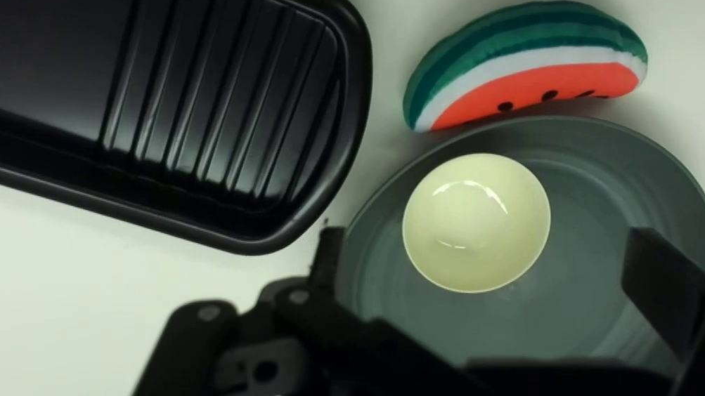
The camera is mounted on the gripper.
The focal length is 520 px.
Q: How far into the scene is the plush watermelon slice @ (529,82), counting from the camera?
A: 250 millimetres
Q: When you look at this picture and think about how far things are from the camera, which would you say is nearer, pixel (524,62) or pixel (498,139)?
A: Pixel (524,62)
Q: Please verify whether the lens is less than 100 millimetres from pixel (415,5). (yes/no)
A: No
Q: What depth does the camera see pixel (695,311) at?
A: 119 millimetres
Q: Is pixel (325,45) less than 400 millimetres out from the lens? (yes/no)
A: Yes
